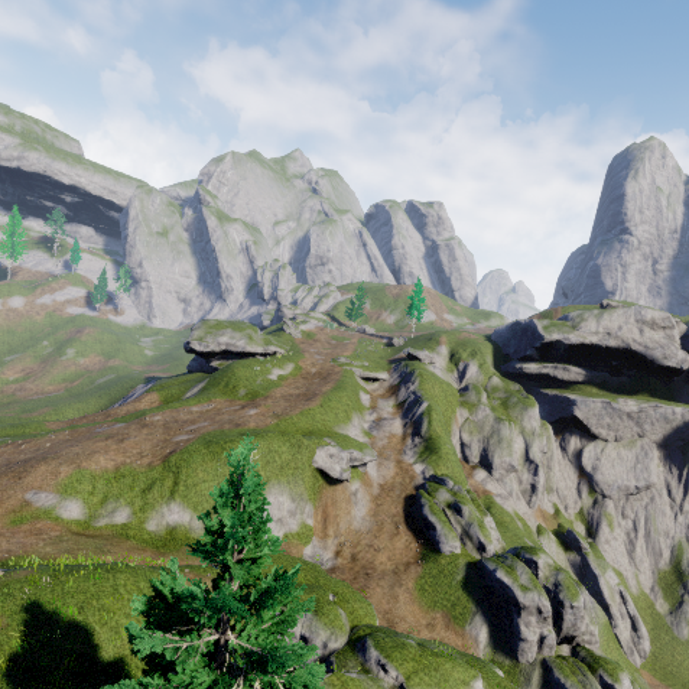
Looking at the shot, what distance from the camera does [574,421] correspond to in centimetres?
6081

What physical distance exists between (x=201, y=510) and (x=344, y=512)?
36.2ft

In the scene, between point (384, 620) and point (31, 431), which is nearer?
point (384, 620)

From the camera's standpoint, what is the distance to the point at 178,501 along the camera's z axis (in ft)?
114

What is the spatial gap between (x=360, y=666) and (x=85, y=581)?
12.9 meters

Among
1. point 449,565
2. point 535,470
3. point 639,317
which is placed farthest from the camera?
point 639,317

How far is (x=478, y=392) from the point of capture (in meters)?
60.5

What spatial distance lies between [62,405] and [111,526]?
47275 millimetres

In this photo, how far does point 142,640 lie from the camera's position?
10.0m

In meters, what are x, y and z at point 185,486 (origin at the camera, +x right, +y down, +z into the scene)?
(-11.62, 10.60, 35.37)

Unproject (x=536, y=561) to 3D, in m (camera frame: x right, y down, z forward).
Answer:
(13.32, 15.02, 30.56)

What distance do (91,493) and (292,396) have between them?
831 inches

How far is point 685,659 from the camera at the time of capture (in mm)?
45128

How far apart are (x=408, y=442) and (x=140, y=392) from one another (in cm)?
4016

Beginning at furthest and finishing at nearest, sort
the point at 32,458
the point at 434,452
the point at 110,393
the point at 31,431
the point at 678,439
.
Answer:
the point at 110,393 > the point at 678,439 > the point at 31,431 > the point at 434,452 > the point at 32,458

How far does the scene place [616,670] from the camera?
26.3 metres

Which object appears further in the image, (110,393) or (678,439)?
(110,393)

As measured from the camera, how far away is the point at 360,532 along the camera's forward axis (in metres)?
37.3

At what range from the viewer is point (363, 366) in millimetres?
63032

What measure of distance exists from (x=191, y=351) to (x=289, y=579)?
57.3 meters

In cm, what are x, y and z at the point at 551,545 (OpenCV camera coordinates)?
(2273, 2213, 4843)

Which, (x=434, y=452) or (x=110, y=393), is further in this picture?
(x=110, y=393)

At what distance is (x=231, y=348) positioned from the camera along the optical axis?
211ft
